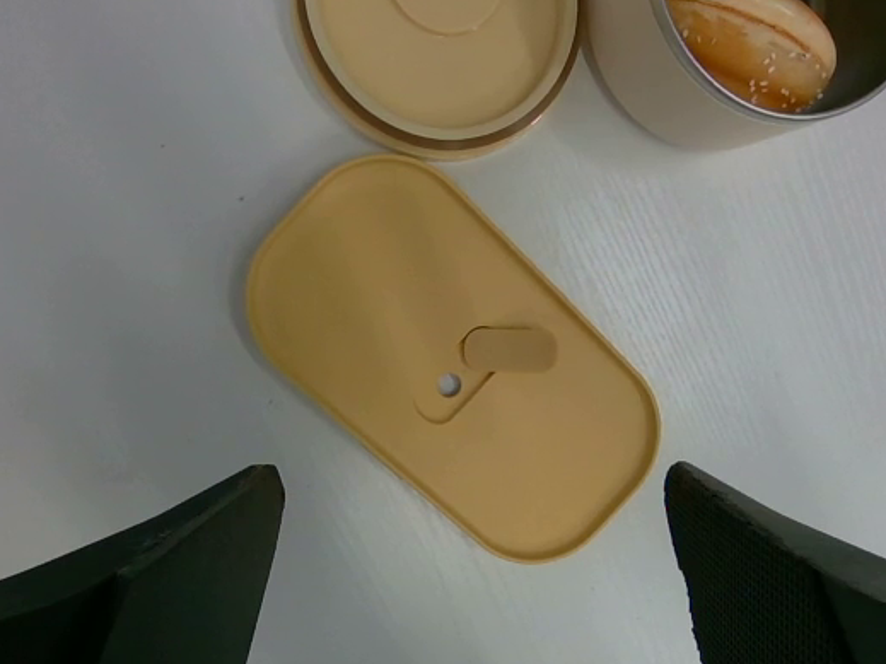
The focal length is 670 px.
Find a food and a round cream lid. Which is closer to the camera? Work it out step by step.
Food: pixel (753, 36), depth ≈ 23.1 cm
Round cream lid: pixel (434, 62), depth ≈ 26.0 cm
Compare the depths: 23.1 < 26.0
Closer: food
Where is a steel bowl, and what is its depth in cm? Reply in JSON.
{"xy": [642, 87], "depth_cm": 25.9}
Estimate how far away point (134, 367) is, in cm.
26.1
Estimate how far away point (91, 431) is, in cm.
26.1
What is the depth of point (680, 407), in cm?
30.8
